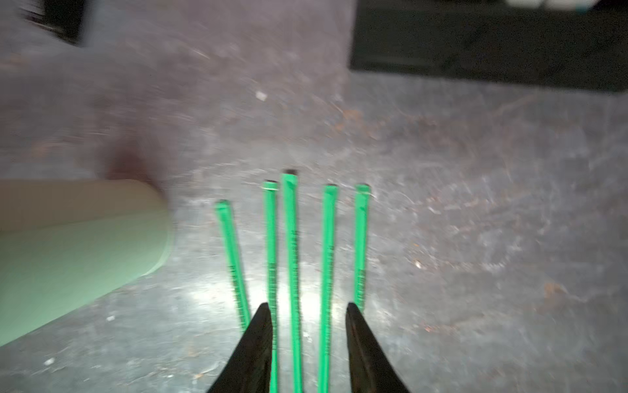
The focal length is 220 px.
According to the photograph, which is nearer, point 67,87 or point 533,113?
point 533,113

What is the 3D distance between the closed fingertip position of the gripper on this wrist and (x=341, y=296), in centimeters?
15.6

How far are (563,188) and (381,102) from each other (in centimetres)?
19.1

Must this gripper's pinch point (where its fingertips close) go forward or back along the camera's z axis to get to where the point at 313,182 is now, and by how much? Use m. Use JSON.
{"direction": "forward", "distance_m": 0.140}

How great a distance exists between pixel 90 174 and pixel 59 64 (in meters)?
0.124

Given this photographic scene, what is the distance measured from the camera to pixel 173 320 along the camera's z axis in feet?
0.845

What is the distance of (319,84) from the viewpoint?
23.0 centimetres

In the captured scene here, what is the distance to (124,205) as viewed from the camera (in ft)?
0.654

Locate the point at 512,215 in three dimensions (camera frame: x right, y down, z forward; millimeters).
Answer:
(201, 21, 218)

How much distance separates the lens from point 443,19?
0.142 m

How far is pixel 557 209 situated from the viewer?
0.702 ft

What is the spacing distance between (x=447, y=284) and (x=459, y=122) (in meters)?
0.153

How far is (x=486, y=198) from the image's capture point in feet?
0.721

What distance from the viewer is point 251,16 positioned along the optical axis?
0.765ft

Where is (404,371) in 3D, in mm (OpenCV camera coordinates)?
(100, 178, 235)

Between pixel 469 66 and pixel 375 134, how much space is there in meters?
0.092

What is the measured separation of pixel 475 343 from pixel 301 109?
0.952 ft

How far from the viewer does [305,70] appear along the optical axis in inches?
9.08

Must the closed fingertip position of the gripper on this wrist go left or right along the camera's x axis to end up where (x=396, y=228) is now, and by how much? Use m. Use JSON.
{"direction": "right", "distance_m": 0.089}

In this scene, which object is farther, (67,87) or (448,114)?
(67,87)

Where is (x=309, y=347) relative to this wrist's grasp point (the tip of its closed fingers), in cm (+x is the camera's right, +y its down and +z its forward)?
(-0.2, 10.9, 14.9)

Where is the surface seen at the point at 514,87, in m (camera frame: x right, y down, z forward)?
(0.198, -0.094, 0.212)

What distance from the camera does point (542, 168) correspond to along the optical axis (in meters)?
0.214

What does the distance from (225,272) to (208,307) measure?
4.4 centimetres
